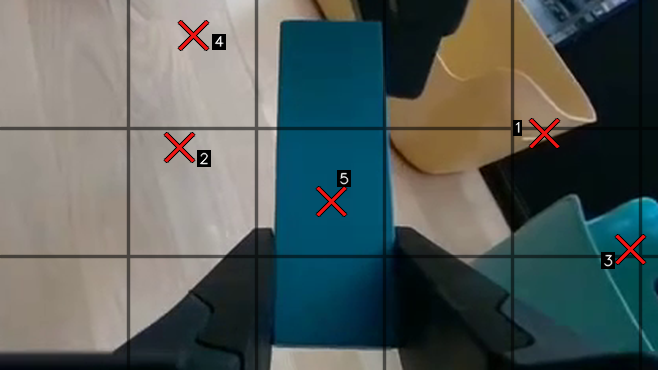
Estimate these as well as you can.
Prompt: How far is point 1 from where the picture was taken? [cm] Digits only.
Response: 40.7

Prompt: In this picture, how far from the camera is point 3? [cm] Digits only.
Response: 46.8

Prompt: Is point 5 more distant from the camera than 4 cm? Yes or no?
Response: Yes

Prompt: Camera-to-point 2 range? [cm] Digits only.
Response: 25.9

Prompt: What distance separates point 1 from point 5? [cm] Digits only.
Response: 34.9

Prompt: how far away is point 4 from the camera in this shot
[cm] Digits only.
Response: 31.3

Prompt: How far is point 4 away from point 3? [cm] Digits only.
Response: 40.3

